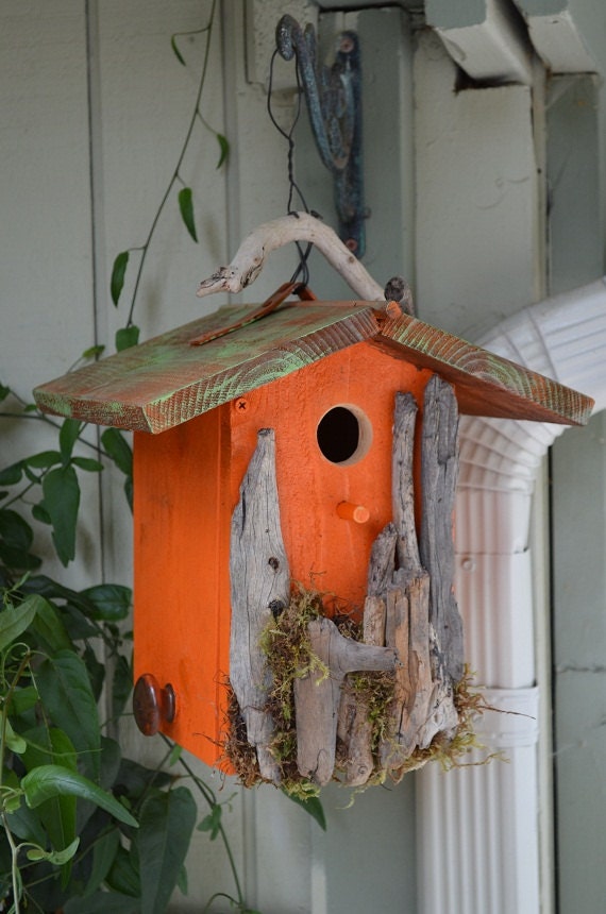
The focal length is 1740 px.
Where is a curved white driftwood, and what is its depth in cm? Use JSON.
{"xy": [286, 236], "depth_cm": 106.0}
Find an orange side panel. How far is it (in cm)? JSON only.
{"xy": [185, 572], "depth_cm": 107.9}
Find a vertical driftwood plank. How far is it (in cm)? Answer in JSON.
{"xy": [255, 594], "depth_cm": 101.6}
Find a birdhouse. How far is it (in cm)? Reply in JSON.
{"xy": [299, 515], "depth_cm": 103.3}
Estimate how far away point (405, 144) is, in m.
1.263
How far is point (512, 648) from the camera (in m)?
1.241
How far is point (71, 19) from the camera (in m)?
1.368
